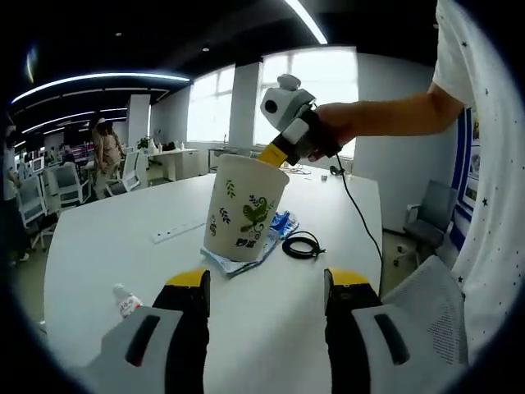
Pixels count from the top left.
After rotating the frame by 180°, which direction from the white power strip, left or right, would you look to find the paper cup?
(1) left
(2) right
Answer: 1
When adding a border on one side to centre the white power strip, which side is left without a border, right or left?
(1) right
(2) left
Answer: 1
